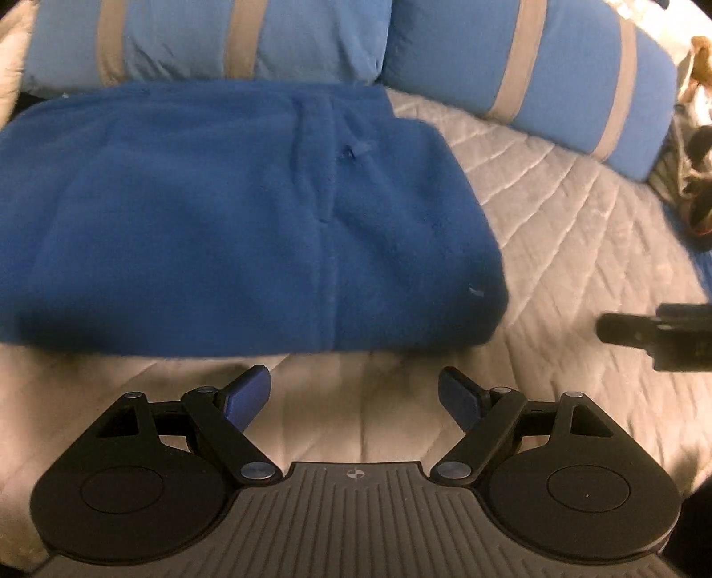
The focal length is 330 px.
Query: Depth reading at pixel (123, 502)?
Result: 42 millimetres.
Query: At which pixel can you see a quilted bed cover, and how far away, in millimetres?
Result: (556, 231), 343 millimetres
Query: Pixel (333, 165) further away than pixel (445, 469)? (Y/N)
Result: Y.
